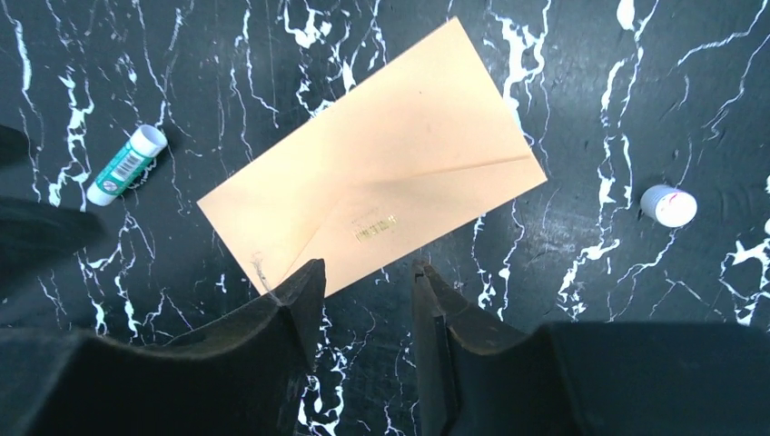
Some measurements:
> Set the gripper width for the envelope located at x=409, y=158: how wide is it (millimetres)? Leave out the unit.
109
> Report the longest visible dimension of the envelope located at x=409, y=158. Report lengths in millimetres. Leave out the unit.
219
